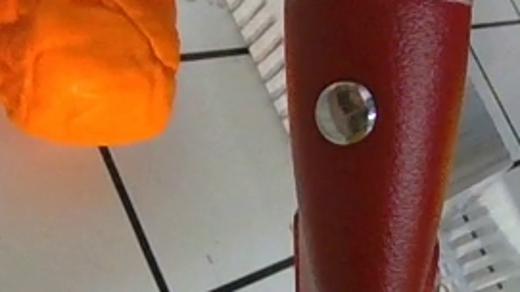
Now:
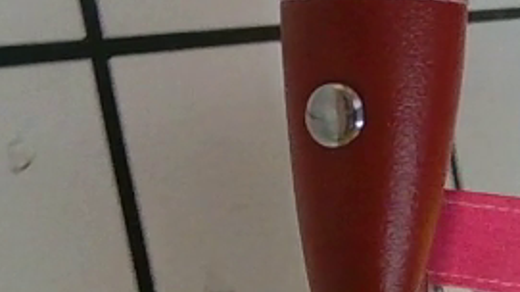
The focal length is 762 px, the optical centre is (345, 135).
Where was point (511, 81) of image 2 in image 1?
out of view
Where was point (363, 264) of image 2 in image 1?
moved
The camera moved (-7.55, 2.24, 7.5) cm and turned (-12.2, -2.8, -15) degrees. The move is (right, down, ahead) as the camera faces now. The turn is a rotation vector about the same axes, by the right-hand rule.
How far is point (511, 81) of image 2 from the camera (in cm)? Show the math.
Same point in image 1: out of view, so can't triangulate
Estimated depth ~ 23.9 cm
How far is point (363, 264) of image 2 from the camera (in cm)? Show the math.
Same point in image 1: it moved, so can't triangulate
Estimated depth ~ 7.9 cm
